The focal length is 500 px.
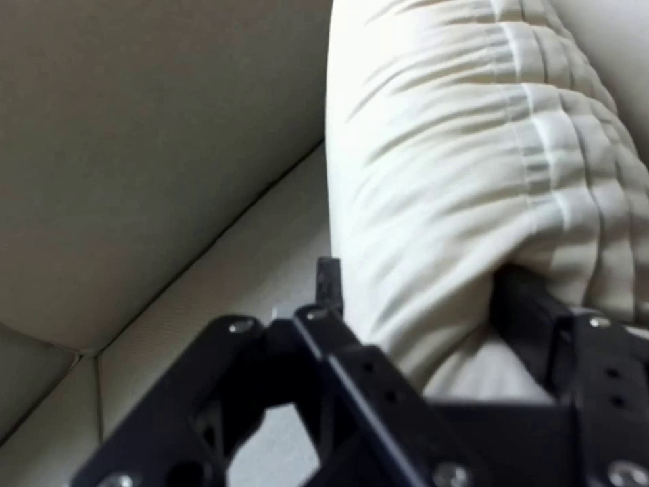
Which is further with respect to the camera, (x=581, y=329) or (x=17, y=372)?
(x=17, y=372)

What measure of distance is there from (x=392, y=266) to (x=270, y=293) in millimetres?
447

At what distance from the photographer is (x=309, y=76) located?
55.1 cm

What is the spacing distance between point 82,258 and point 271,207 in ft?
0.841

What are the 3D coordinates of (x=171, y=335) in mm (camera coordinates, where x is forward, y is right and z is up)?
(676, -209, -126)

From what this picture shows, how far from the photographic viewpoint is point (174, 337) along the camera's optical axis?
670mm

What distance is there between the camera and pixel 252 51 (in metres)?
0.515

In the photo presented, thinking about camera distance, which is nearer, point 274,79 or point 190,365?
point 190,365

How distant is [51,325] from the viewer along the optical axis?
724 millimetres

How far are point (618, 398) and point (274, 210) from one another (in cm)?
55.5

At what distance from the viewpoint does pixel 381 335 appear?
134mm

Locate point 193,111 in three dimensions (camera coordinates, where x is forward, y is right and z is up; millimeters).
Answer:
(539, -143, 144)

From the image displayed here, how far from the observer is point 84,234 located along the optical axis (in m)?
0.617

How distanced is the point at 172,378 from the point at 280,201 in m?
0.533

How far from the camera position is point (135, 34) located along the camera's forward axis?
46.9 cm

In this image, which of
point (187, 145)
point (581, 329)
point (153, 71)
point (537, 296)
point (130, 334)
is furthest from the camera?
point (130, 334)

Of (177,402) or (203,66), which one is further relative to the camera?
(203,66)

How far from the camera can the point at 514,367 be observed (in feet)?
0.432

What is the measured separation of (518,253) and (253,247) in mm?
512

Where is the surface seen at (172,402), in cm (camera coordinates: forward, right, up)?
(9.1, -2.8, -2.9)

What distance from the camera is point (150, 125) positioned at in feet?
1.758

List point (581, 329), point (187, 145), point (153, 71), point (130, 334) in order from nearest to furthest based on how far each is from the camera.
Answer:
point (581, 329) → point (153, 71) → point (187, 145) → point (130, 334)

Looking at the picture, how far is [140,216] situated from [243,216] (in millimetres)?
130
